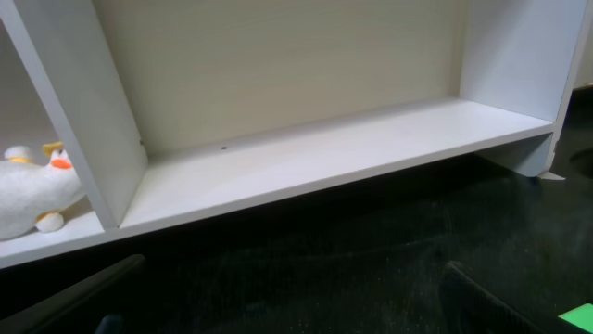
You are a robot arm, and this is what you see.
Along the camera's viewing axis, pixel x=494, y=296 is 2.9in out.
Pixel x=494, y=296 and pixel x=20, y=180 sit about 15.1in from each other.
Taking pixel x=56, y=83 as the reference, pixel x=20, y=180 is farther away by 1.5in.
